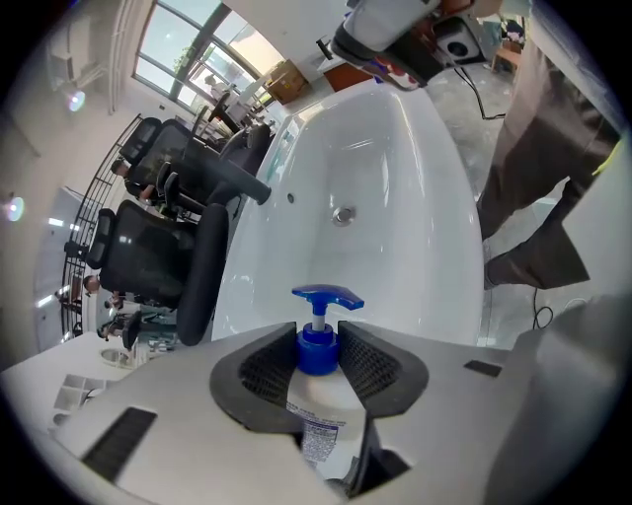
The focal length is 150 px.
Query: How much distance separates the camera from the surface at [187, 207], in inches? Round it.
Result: I'd say 23 inches.
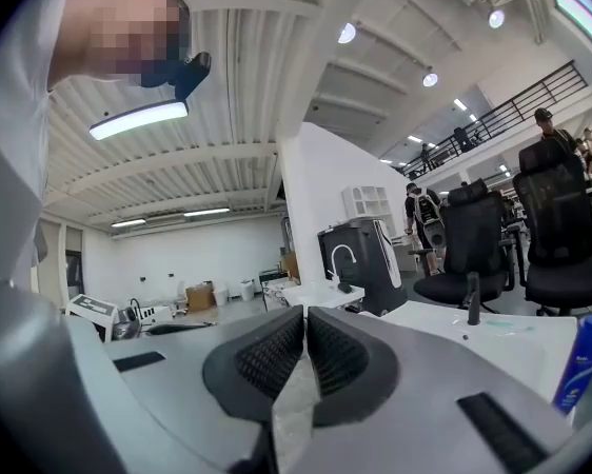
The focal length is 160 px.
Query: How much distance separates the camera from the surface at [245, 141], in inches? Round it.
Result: I'd say 84 inches.
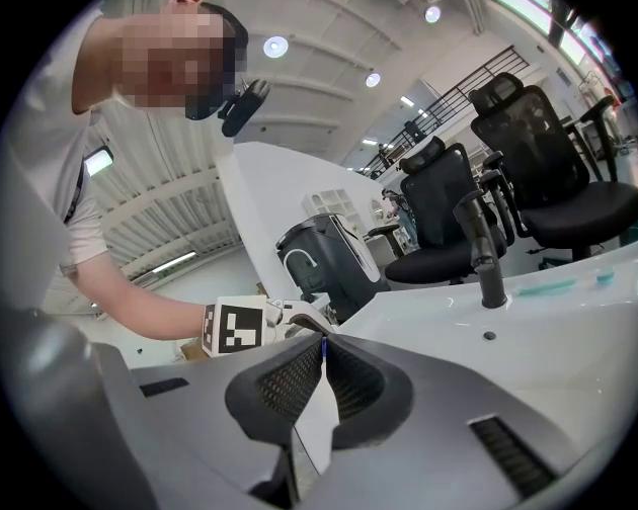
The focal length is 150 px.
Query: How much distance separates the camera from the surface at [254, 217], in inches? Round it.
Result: I'd say 61 inches.
